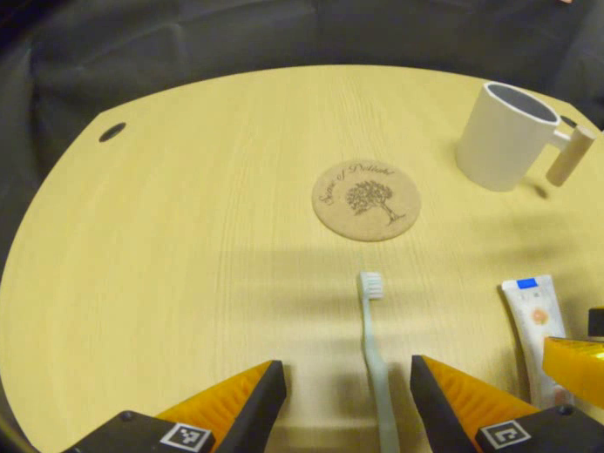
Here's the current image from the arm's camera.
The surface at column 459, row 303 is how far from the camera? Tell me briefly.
Estimated at 16.5 cm.
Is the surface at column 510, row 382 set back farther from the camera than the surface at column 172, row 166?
no
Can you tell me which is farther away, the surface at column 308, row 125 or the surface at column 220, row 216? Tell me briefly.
The surface at column 308, row 125.
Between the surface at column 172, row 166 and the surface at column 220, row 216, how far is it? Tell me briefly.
Estimated: 12.0 cm.
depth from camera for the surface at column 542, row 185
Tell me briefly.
Roughly 22.7 cm.
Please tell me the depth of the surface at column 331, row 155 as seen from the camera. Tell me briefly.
It's about 27.2 cm away.
